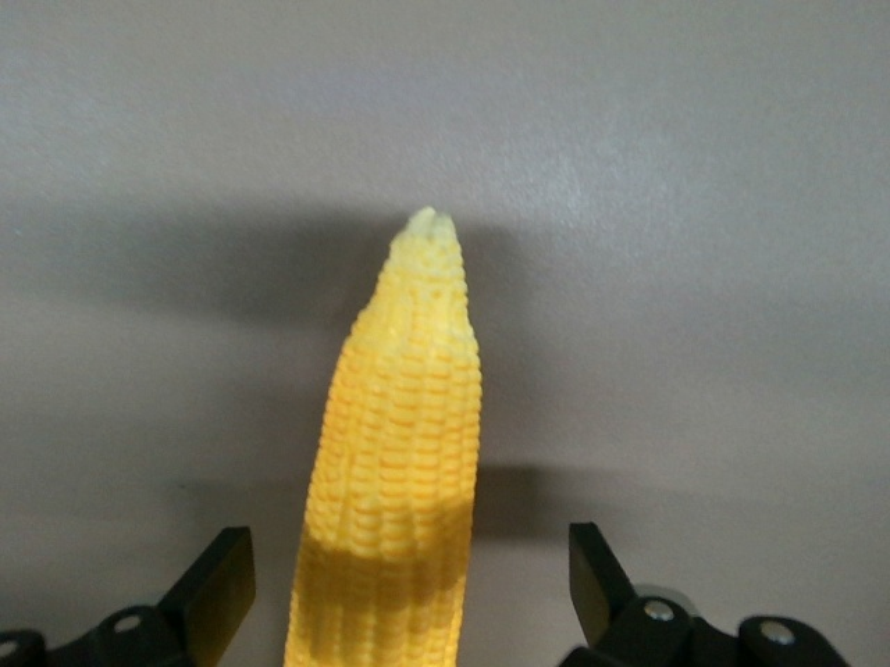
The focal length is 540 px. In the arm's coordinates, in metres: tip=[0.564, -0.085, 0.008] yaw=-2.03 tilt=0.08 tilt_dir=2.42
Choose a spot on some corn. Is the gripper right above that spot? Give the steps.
Corn: at (387, 521)
Going straight down, the gripper lands at: (413, 531)
Gap right in the picture ≈ -0.003 m
Gap up in the picture ≈ 0.022 m
Picture right, in the arm's axes = (cos(yaw), sin(yaw)) = (cos(-2.03), sin(-2.03)) = (-0.443, -0.896)
Picture up, in the arm's axes = (-sin(yaw), cos(yaw)) = (0.896, -0.443)
Move = gap right * picture right + gap up * picture up = -0.003 * (-0.443, -0.896) + 0.022 * (0.896, -0.443) = (0.021, -0.007) m
New position = tip + move = (0.564, -0.085) + (0.021, -0.007) = (0.585, -0.092) m
Length of the move = sqrt(0.021^2 + (-0.007)^2) = 0.022 m
Lined up (within 0.02 m)? 0.022 >= 0.02, so no
